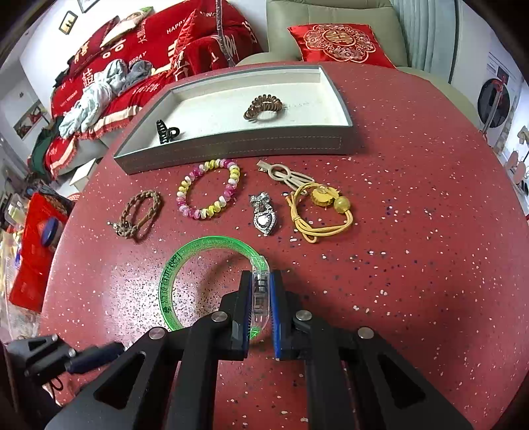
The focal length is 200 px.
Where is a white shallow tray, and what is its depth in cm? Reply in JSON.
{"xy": [201, 97], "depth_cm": 31.9}
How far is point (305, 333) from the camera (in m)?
0.072
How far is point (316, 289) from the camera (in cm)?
13.3
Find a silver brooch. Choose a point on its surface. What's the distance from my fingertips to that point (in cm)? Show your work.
Where the fingertips would meet: at (260, 282), depth ≈ 12.9 cm
Silver brooch: at (265, 217), depth ≈ 16.0 cm
Forward = object depth − fingertip depth = 16.0 − 12.9 = 3.1 cm
Right of the fingertips ≈ 0.4 cm
Down from the fingertips ≈ -4.3 cm
Distance = √(forward² + right² + down²) = √(3.1² + 0.4² + (-4.3)²) = 5.3 cm
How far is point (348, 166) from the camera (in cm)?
18.1
